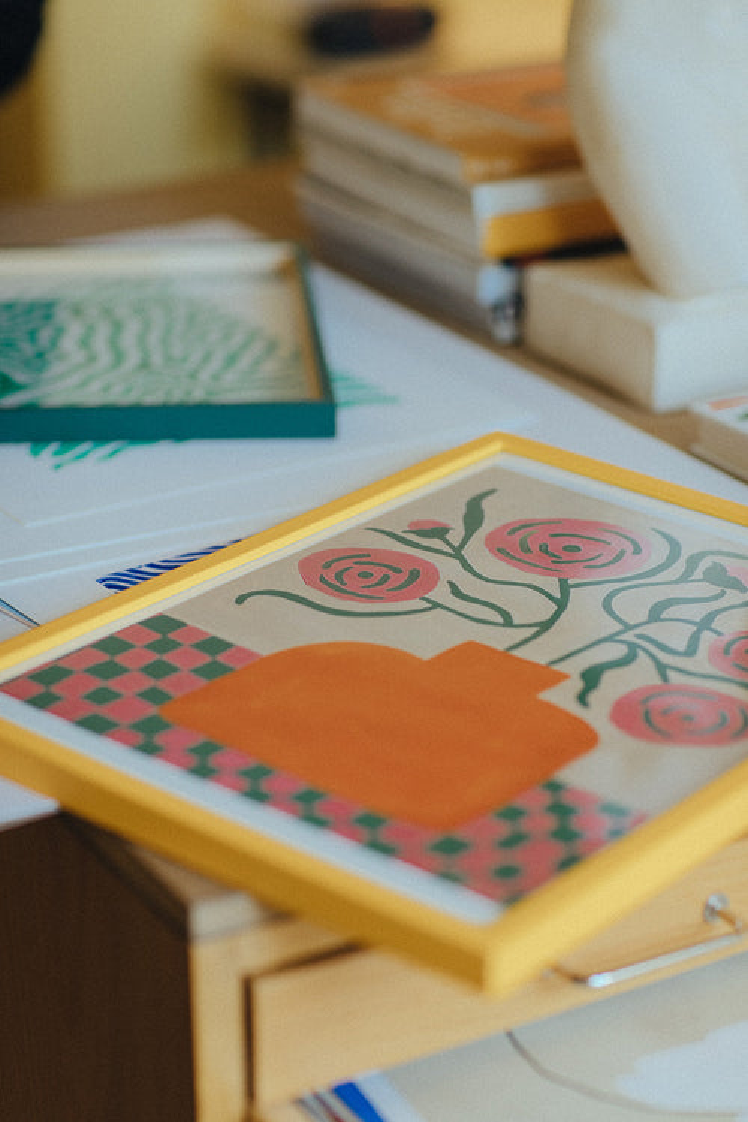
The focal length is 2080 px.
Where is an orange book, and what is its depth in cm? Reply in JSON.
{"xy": [449, 120], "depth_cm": 159.5}
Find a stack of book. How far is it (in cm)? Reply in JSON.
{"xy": [448, 183], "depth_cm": 152.5}
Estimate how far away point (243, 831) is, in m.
0.959
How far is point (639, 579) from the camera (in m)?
1.144
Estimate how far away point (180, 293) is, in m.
1.534
